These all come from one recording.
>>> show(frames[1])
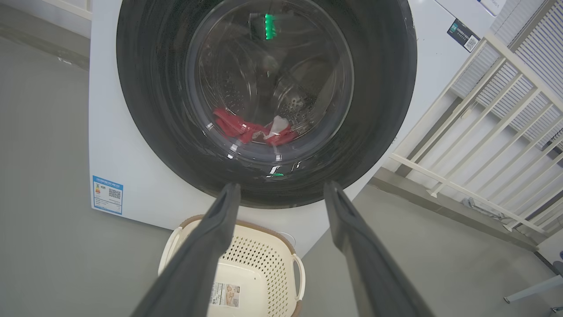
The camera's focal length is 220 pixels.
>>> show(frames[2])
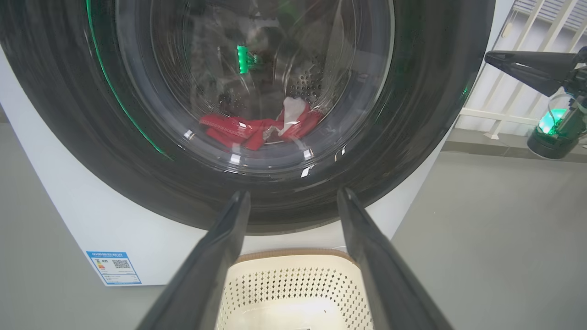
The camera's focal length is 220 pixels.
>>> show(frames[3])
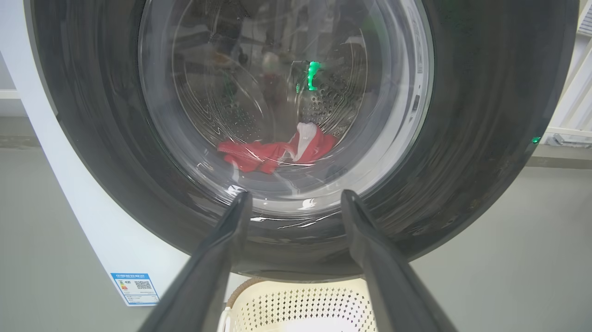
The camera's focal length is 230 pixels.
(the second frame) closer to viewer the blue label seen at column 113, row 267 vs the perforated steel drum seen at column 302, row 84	the perforated steel drum
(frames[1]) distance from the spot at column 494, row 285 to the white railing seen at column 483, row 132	944mm
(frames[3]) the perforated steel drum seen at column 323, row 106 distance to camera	357mm
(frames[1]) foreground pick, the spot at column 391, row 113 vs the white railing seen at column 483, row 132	the spot at column 391, row 113
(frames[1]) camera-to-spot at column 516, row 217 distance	1718mm
